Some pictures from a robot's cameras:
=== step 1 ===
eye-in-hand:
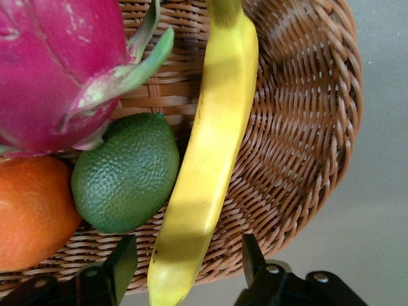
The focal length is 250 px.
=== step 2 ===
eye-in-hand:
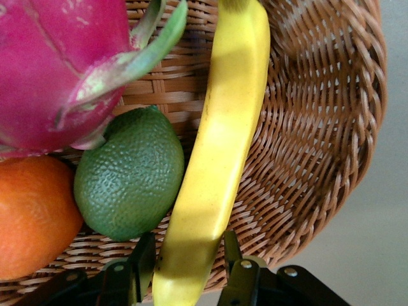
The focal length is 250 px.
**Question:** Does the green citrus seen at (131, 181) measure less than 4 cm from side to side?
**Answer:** no

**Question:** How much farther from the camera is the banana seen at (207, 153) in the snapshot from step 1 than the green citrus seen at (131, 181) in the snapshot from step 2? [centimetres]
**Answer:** 2.2 cm

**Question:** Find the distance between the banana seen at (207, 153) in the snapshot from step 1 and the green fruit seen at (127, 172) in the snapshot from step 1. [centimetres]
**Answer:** approx. 5.0 cm

